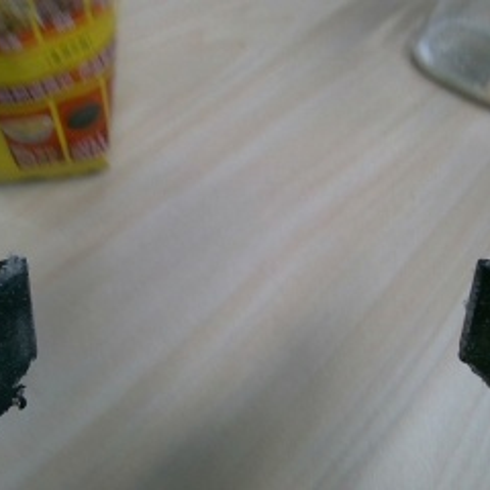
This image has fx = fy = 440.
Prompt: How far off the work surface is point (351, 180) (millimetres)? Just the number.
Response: 0

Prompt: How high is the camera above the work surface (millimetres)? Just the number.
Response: 141

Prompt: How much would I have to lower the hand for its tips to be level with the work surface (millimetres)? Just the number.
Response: 42

